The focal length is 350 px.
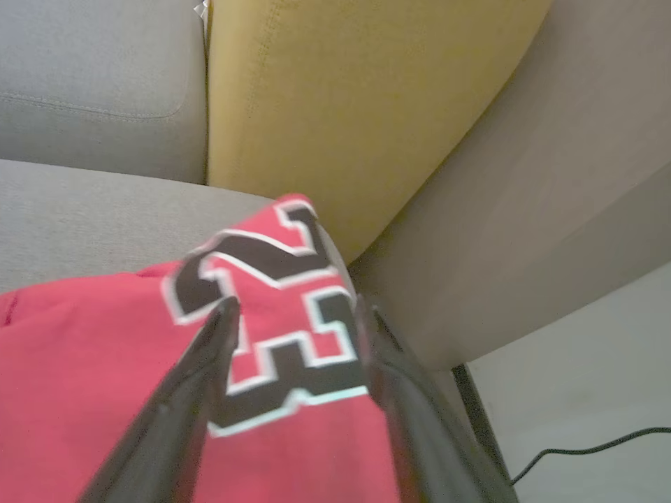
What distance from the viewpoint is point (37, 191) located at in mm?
275

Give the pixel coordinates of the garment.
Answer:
(75, 363)

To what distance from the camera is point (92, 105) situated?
0.397 meters

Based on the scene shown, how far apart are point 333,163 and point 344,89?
0.089m

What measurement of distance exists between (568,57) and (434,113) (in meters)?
0.141

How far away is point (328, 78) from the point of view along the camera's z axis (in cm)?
35.3

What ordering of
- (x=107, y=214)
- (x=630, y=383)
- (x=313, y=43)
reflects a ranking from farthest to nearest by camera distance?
1. (x=630, y=383)
2. (x=313, y=43)
3. (x=107, y=214)

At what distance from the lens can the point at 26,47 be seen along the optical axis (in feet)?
1.287

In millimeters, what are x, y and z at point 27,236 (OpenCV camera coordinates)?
(-241, -13, 240)

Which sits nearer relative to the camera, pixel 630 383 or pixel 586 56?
pixel 586 56

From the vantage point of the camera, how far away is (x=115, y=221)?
28.6cm

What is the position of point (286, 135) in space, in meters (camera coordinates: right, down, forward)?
(-0.056, -0.130, 0.394)

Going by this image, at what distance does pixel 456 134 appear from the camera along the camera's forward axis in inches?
17.38

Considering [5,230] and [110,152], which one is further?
[110,152]

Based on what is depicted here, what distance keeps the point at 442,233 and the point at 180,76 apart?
1.498 feet

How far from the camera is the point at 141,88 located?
1.476 feet

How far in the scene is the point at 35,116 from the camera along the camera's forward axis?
1.199ft

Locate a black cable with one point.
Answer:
(614, 443)

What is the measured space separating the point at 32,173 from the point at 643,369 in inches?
29.46
